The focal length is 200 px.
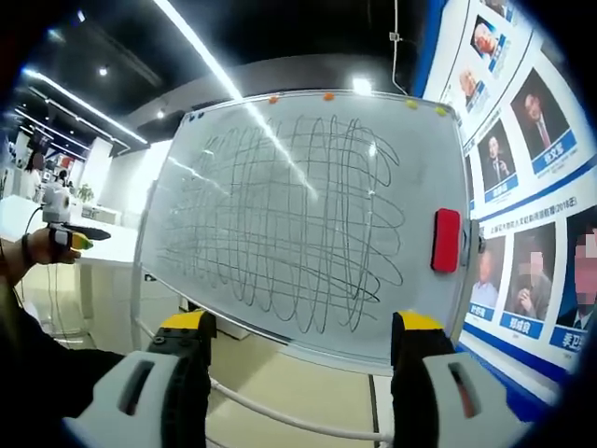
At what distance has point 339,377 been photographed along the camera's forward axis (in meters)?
1.189

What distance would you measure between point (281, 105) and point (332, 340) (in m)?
0.556

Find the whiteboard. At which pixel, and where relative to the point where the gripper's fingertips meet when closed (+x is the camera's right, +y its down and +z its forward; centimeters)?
(307, 218), offset (0.2, -7.0, 24.1)

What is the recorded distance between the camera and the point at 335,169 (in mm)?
372

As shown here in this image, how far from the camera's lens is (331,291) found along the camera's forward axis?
13.01 inches

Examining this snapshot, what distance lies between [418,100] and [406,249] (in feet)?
1.228

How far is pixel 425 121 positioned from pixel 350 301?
426mm

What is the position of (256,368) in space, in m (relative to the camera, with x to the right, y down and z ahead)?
(-0.322, 1.056, 1.160)

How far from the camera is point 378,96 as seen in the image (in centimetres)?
37.8

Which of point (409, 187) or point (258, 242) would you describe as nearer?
point (409, 187)

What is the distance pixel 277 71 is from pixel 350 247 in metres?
2.179

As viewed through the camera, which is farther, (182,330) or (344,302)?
(344,302)

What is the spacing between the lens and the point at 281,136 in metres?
0.425

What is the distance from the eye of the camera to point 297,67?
155.0cm

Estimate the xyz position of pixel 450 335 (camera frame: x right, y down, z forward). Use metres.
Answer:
(0.284, 0.206, 0.246)

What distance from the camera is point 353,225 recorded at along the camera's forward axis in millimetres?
342

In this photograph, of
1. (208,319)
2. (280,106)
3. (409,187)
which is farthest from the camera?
(280,106)

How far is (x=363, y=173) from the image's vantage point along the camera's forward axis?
0.355m
